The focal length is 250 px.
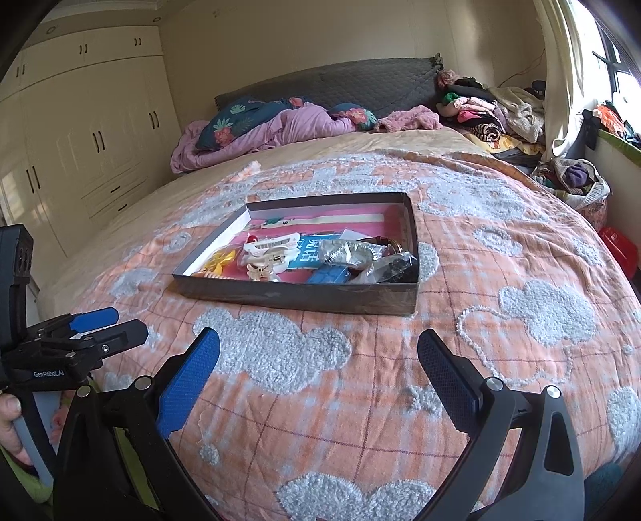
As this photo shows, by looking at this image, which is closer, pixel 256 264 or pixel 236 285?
pixel 236 285

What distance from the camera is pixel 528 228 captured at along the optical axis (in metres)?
0.28

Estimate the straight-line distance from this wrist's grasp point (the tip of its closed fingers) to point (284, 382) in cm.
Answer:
9.9

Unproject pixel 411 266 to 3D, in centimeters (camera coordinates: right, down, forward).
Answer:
(9.1, 0.3, 23.0)

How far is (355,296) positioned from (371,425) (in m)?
0.12

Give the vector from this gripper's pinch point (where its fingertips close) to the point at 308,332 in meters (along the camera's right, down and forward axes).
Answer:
(-0.011, 0.032, 0.109)

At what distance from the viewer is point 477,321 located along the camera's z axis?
0.19 metres

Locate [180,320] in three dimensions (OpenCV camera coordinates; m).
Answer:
(-0.175, 0.073, 0.273)

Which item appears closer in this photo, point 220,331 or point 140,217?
point 220,331

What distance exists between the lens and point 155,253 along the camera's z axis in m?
0.46

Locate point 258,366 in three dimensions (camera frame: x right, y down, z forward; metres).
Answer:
(-0.057, 0.096, 0.213)

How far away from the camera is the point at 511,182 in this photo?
1.381 feet

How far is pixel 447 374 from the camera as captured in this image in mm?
78

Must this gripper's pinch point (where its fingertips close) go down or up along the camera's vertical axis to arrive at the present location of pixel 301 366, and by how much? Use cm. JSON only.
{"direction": "down", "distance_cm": 5.6}

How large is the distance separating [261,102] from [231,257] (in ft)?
5.48

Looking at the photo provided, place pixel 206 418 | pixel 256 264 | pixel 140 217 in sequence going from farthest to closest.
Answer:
pixel 140 217 → pixel 256 264 → pixel 206 418

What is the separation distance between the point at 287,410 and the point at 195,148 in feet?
5.85

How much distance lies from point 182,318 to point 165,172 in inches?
106.98

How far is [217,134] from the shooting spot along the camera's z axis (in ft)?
4.48

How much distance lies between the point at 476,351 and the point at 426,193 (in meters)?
0.36

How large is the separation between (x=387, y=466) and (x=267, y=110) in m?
1.81

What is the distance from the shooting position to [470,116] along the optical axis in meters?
1.14

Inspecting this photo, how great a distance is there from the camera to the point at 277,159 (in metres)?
1.06

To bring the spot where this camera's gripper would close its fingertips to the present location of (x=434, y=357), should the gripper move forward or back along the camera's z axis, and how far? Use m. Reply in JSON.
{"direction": "back", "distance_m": 0.039}

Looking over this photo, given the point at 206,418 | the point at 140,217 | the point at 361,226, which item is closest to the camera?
the point at 206,418

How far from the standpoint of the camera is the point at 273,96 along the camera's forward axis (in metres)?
1.84

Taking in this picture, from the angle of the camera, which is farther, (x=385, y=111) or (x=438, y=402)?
(x=385, y=111)
